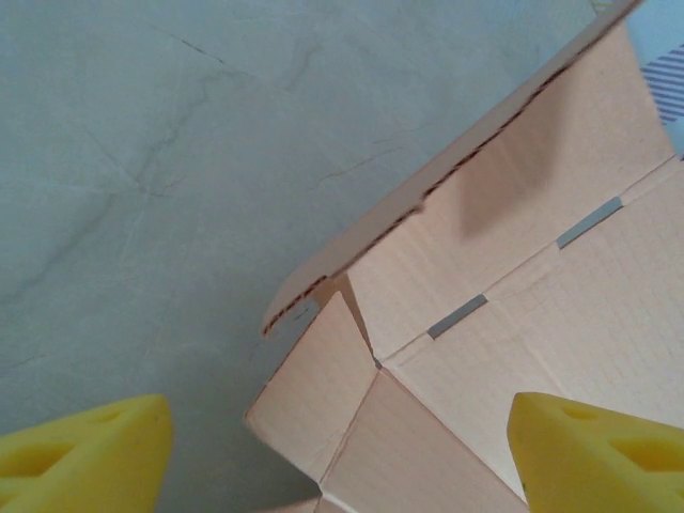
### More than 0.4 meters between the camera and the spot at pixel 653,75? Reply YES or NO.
YES.

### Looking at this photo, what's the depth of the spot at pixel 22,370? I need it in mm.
Estimated at 109 millimeters.

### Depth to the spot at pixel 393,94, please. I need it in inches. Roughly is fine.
The camera is 9 inches from the spot at pixel 393,94.

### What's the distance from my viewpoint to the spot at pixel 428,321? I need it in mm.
123 millimeters, roughly.

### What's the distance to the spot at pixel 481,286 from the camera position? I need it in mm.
122 millimeters.

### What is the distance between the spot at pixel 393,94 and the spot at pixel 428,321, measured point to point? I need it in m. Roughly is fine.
Somewhere around 0.16 meters.

